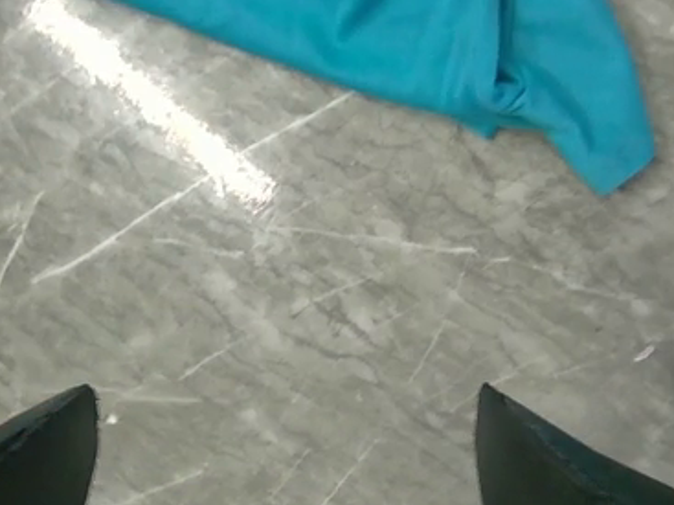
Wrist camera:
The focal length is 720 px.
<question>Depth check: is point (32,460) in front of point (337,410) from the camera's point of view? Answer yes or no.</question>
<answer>yes</answer>
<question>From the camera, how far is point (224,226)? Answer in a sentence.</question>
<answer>In this image, the depth of point (224,226) is roughly 34.0 cm.</answer>
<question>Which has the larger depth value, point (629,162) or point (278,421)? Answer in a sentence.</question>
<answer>Seen from the camera, of point (629,162) and point (278,421) the further one is point (278,421).</answer>
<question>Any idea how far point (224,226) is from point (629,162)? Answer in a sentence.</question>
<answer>Taking depth into account, point (224,226) and point (629,162) are 17.5 cm apart.</answer>
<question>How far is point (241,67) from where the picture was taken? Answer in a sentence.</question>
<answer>The distance between the camera and point (241,67) comes out to 32.5 cm.</answer>
